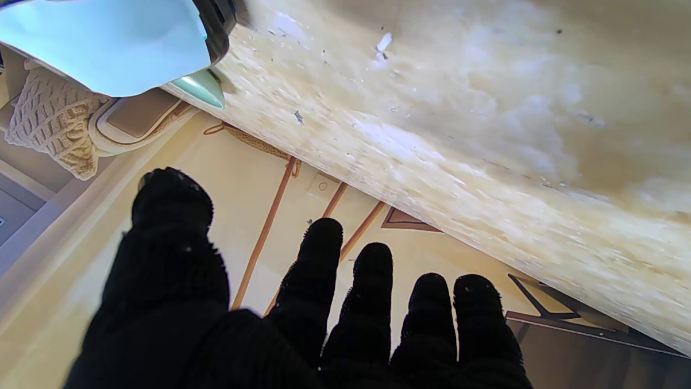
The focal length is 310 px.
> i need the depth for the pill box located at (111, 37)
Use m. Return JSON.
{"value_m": 0.106}
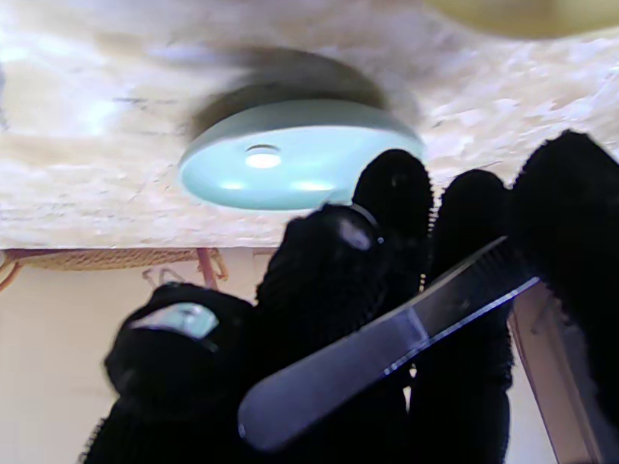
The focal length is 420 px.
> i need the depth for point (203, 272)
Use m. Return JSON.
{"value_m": 0.424}
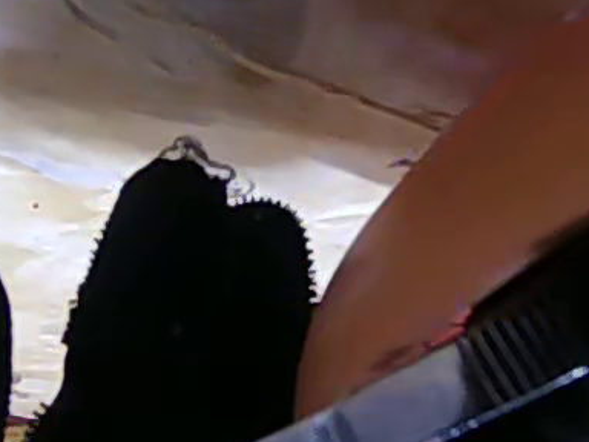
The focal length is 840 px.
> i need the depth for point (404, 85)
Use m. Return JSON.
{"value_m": 0.124}
